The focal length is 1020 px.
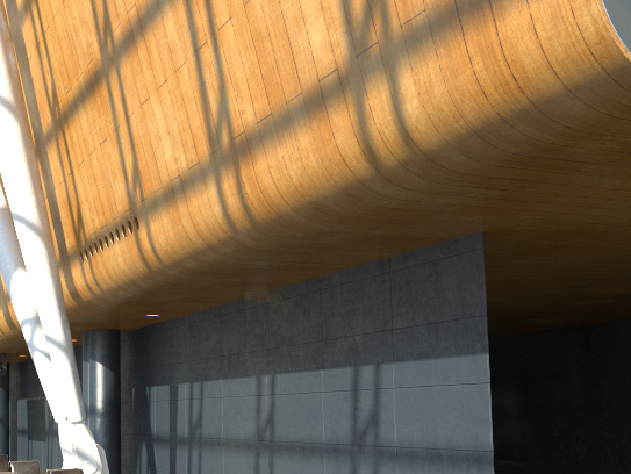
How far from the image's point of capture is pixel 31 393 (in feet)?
89.4

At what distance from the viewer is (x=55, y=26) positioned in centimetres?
1272

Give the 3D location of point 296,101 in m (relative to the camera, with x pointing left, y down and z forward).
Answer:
(0.13, -0.99, 7.60)

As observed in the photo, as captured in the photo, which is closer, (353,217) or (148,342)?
(353,217)

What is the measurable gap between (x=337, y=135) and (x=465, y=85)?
5.05 ft

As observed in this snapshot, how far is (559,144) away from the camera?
5870 millimetres

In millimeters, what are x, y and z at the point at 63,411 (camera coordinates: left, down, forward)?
(3805, 2649, 15542)

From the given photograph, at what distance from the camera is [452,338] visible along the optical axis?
907 cm

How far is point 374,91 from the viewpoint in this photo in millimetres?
6631

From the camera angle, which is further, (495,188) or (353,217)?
(353,217)

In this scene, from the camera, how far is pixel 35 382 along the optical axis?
2685cm

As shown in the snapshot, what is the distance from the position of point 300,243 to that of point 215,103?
1430 millimetres

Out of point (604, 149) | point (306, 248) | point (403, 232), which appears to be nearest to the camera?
point (604, 149)

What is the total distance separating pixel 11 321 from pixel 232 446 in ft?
24.6

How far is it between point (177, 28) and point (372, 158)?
3.19m

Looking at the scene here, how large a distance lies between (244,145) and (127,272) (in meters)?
4.38

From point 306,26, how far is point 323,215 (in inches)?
61.6

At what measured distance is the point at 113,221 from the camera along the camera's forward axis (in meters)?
12.3

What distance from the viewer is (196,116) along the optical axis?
9362 millimetres

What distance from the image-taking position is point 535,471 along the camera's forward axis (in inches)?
856

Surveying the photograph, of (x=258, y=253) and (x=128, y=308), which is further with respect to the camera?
(x=128, y=308)

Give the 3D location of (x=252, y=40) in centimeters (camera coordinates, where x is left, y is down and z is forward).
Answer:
(48, -152, 805)

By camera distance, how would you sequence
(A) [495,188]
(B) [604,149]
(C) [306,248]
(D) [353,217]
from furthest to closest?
(C) [306,248] > (D) [353,217] > (A) [495,188] > (B) [604,149]
